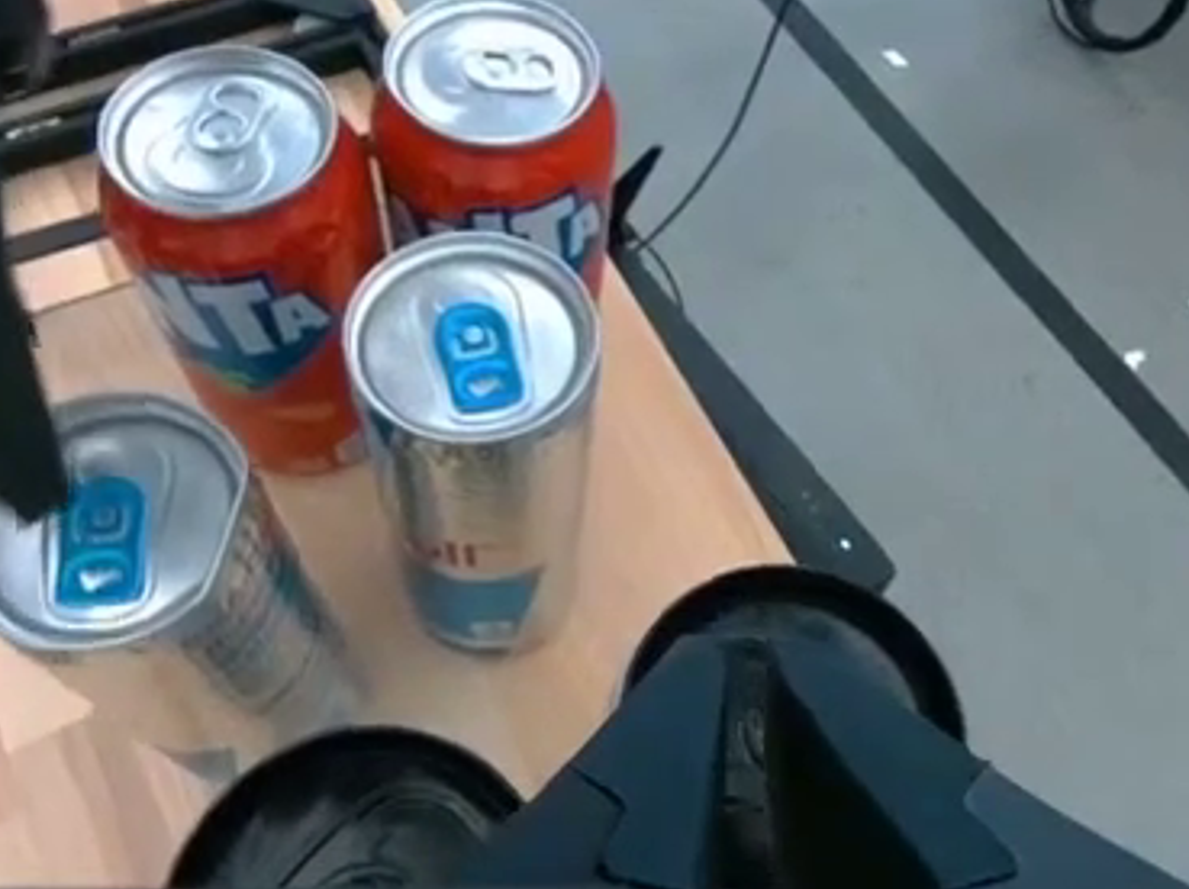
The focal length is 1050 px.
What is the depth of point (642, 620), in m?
0.332
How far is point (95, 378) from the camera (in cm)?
34.5
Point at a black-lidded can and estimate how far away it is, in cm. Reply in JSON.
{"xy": [372, 810], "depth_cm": 15.2}
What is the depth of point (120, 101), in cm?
24.7
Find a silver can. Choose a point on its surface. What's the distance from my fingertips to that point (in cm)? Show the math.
Where the fingertips would meet: at (753, 677), depth ≈ 10.9 cm
Silver can: at (472, 317), depth ≈ 21.6 cm
Forward = object depth - fingertip depth = 21.6 - 10.9 = 10.7 cm
Right of the fingertips ≈ -4.7 cm
Down from the fingertips ≈ -5.6 cm
Total distance = √(forward² + right² + down²) = √(10.7² + (-4.7)² + (-5.6)²) = 13.0 cm
